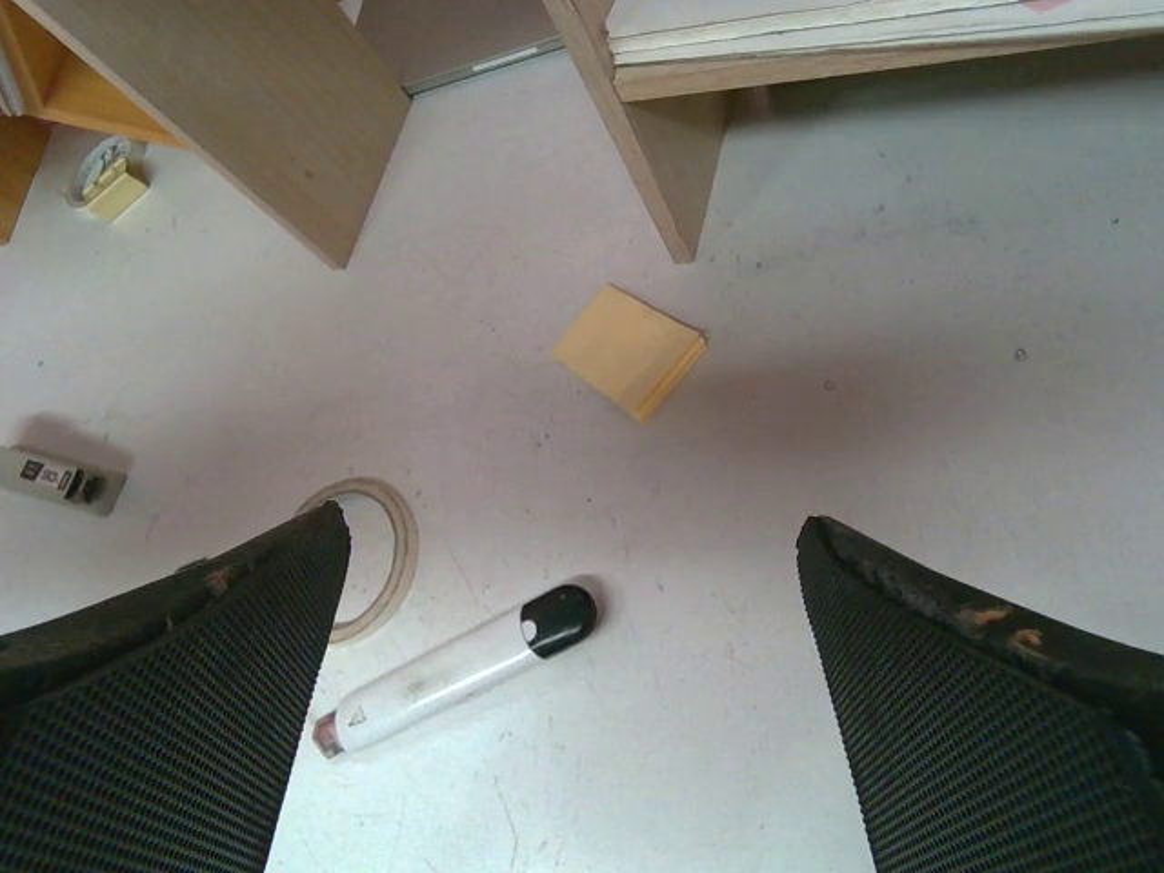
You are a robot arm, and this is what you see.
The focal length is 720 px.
Q: Test: the marker seen at (548, 626) width greater than 40 millimetres?
A: No
